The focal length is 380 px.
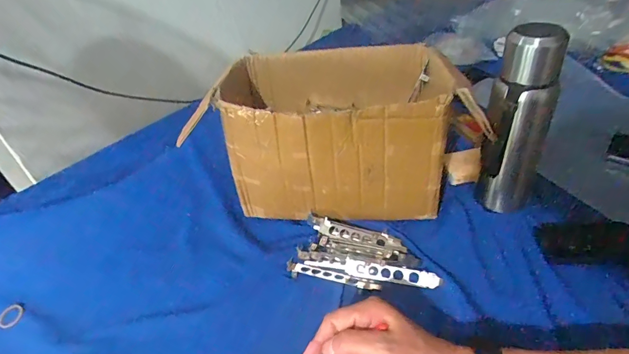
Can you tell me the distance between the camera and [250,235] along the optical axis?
565 millimetres

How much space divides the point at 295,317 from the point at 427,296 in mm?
161

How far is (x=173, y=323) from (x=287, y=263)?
15.6 cm

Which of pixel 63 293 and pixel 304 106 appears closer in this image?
pixel 63 293

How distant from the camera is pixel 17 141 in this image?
0.938 meters

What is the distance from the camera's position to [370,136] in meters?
0.455

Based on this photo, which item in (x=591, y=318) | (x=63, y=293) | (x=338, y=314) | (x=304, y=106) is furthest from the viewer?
(x=304, y=106)

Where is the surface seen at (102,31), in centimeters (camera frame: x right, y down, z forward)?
(-53.1, -36.4, 95.5)

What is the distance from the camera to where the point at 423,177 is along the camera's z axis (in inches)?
19.66

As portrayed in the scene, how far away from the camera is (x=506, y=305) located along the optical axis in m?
0.430

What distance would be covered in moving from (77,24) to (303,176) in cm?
78.7

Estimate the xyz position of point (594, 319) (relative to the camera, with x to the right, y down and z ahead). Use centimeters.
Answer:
(29.4, 14.9, 39.9)

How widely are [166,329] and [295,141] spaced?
277mm

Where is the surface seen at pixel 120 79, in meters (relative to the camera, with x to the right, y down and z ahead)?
(-0.530, -0.266, 1.041)

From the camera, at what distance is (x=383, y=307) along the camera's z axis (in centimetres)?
35.6

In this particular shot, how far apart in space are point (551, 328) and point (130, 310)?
0.494 meters

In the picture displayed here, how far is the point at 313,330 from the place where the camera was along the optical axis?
17.41 inches

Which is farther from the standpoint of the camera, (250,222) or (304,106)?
(304,106)

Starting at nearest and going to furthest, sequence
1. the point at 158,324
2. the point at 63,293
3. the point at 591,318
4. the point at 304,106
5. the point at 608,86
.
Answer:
the point at 591,318, the point at 158,324, the point at 63,293, the point at 304,106, the point at 608,86

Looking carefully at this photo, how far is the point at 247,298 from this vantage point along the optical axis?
48.2 cm

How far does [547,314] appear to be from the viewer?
414 mm
